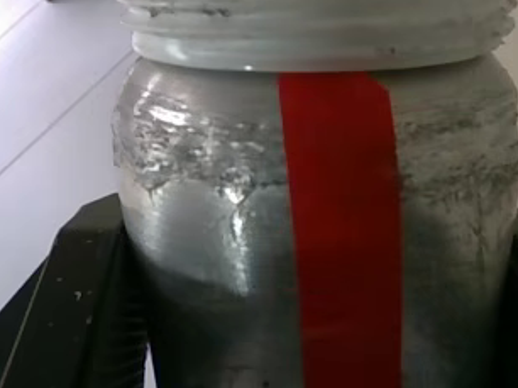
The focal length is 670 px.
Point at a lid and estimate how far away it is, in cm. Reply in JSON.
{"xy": [310, 12], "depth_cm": 6.1}
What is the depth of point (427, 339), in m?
0.068
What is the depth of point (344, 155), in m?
0.061
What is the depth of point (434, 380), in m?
0.070
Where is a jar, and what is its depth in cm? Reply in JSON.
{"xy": [317, 144], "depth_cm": 6.1}
